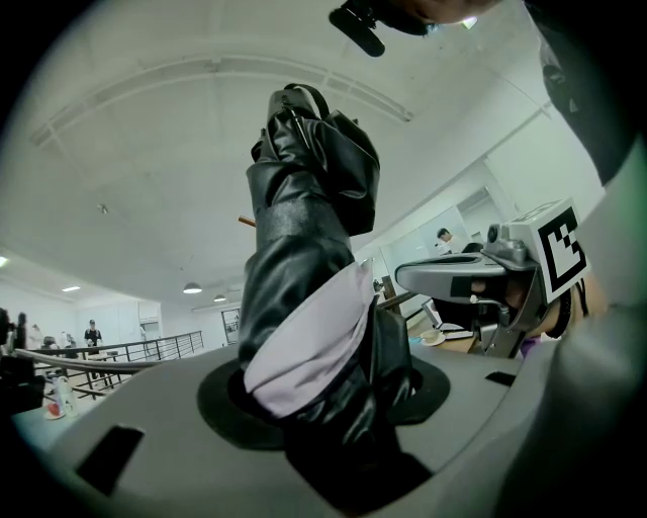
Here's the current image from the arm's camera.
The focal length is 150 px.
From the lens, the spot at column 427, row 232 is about 375.7 cm away.
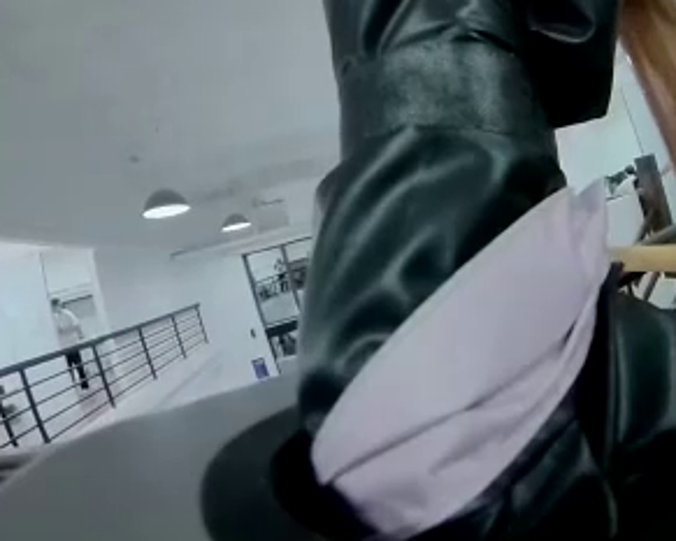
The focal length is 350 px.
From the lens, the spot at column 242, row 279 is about 730.7 cm away.
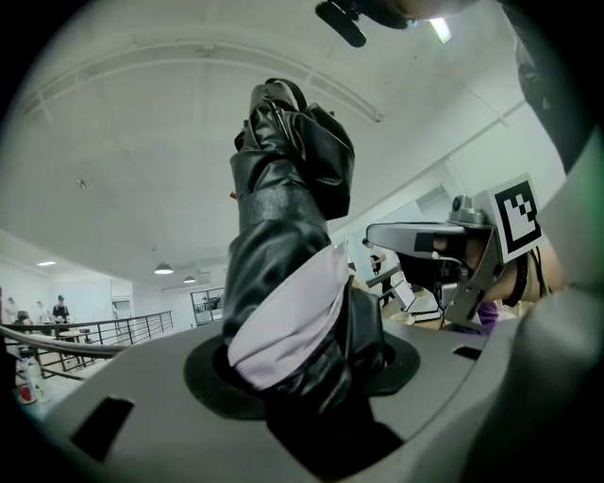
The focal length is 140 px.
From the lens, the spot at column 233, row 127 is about 178.6 cm away.
